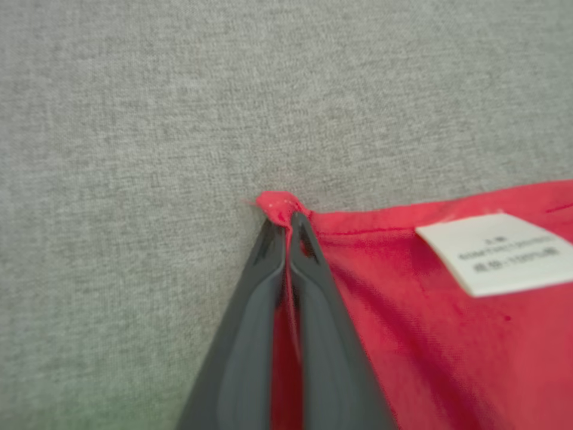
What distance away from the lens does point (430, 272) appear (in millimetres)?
91

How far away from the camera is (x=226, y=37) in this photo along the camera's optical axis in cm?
9.6

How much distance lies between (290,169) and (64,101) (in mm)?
74

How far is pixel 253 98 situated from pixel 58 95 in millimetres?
61

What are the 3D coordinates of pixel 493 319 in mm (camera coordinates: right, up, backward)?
(63, -32, -90)

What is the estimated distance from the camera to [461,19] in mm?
108

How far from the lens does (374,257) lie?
0.091 metres

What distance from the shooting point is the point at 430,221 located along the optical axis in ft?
0.301

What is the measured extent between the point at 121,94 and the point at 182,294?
2.56 inches

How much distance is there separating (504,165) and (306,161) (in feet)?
0.214

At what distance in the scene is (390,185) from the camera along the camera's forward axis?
3.56 inches

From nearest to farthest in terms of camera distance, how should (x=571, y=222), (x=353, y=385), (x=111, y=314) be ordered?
(x=353, y=385)
(x=111, y=314)
(x=571, y=222)

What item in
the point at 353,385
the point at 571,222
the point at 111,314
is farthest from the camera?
the point at 571,222

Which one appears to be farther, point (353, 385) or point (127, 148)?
point (127, 148)

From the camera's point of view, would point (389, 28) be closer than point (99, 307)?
No

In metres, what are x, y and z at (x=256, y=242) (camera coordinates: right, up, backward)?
(-0.008, -0.008, -0.082)

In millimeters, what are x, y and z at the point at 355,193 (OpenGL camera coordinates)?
(21, 7, -89)

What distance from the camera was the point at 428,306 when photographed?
0.288 ft

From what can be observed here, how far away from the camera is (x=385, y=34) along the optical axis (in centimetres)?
10.2

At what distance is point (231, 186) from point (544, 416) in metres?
0.116

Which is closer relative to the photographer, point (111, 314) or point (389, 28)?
point (111, 314)

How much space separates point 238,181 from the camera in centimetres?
8.6

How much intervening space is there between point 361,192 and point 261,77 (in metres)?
0.049
